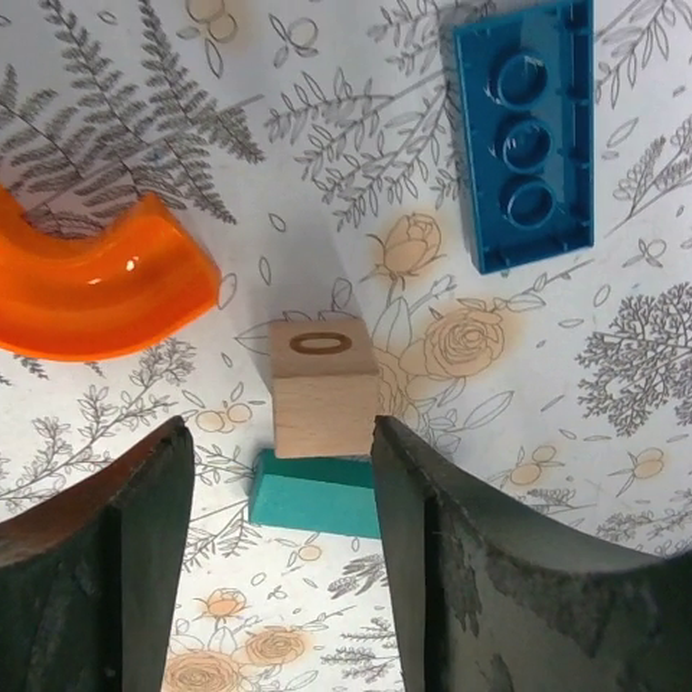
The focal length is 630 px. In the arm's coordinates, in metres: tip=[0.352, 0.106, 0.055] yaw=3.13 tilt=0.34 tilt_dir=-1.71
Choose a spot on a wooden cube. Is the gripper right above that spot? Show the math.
Wooden cube: pixel (323, 366)
Where the gripper would land: (278, 372)
Offset right in the picture ≈ 0.012 m
Offset up in the picture ≈ 0.000 m
Picture right, in the arm's axes = (cos(yaw), sin(yaw)) = (cos(3.13), sin(3.13)) = (-1.000, 0.012)
Picture up, in the arm's axes = (-sin(yaw), cos(yaw)) = (-0.012, -1.000)
Move = offset right * picture right + offset up * picture up = 0.012 * (-1.000, 0.012) + 0.000 * (-0.012, -1.000) = (-0.012, 0.000) m
Goal = tip + move = (0.352, 0.106) + (-0.012, 0.000) = (0.340, 0.106) m
Length of the move = sqrt((-0.012)^2 + 0.000^2) = 0.012 m
Lined up (within 0.02 m)? 0.012 < 0.02, so yes
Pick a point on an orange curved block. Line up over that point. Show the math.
Orange curved block: pixel (61, 299)
Where the gripper would land: (278, 372)
Offset right in the picture ≈ -0.060 m
Offset up in the picture ≈ 0.017 m
Picture right, in the arm's axes = (cos(yaw), sin(yaw)) = (cos(3.13), sin(3.13)) = (-1.000, 0.012)
Picture up, in the arm's axes = (-sin(yaw), cos(yaw)) = (-0.012, -1.000)
Move = offset right * picture right + offset up * picture up = -0.060 * (-1.000, 0.012) + 0.017 * (-0.012, -1.000) = (0.060, -0.018) m
Goal = tip + move = (0.352, 0.106) + (0.060, -0.018) = (0.412, 0.088) m
Length of the move = sqrt(0.060^2 + (-0.018)^2) = 0.063 m
Lined up before the move (within 0.02 m)? 0.063 >= 0.02, so no
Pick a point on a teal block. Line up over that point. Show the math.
Teal block: pixel (312, 493)
Where the gripper would land: (278, 372)
Offset right in the picture ≈ 0.011 m
Offset up in the picture ≈ -0.061 m
Picture right, in the arm's axes = (cos(yaw), sin(yaw)) = (cos(3.13), sin(3.13)) = (-1.000, 0.012)
Picture up, in the arm's axes = (-sin(yaw), cos(yaw)) = (-0.012, -1.000)
Move = offset right * picture right + offset up * picture up = 0.011 * (-1.000, 0.012) + (-0.061) * (-0.012, -1.000) = (-0.010, 0.061) m
Goal = tip + move = (0.352, 0.106) + (-0.010, 0.061) = (0.342, 0.167) m
Length of the move = sqrt((-0.010)^2 + 0.061^2) = 0.062 m
Lined up before the move (within 0.02 m)? 0.062 >= 0.02, so no
